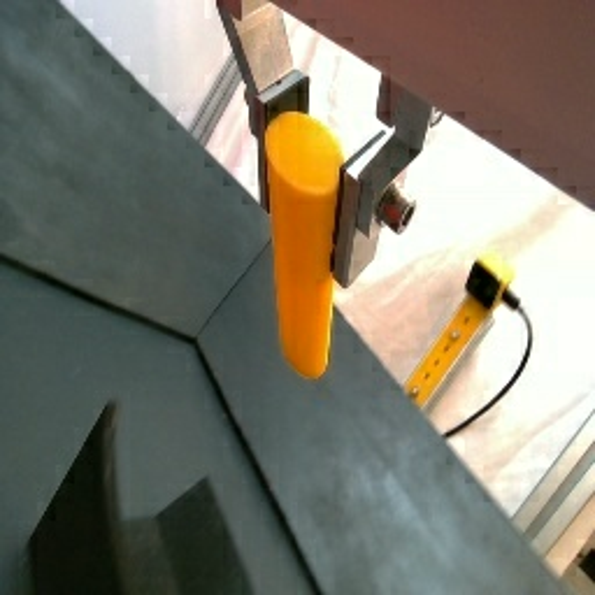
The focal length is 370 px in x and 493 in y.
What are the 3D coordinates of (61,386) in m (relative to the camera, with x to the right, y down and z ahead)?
(-0.175, 0.050, 0.275)

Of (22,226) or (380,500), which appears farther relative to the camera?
(380,500)

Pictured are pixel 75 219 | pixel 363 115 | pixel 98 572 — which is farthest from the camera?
pixel 363 115

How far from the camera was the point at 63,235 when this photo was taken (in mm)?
356

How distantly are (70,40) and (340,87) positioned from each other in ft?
1.699

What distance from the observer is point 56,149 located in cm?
35.4

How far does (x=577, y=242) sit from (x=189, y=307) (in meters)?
0.520

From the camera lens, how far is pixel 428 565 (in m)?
0.344

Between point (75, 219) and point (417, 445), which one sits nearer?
point (75, 219)

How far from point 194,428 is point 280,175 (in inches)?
11.67

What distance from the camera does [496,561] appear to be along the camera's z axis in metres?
0.351

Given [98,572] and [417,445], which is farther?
[417,445]

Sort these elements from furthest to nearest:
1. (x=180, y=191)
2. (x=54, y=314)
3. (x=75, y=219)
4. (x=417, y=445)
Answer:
(x=180, y=191) > (x=417, y=445) > (x=75, y=219) > (x=54, y=314)

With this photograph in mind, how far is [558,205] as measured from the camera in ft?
1.630

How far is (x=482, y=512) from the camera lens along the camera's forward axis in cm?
37.9

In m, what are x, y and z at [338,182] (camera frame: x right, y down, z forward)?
(0.015, -0.028, 0.114)

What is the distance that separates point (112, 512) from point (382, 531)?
0.280 meters

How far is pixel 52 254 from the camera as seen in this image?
13.63 inches

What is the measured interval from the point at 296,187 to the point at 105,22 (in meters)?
0.940

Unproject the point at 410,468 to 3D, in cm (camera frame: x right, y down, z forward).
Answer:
(13.3, 14.0, 40.1)

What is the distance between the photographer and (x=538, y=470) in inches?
17.65

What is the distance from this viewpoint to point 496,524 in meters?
0.373

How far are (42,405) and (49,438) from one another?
2.3 centimetres
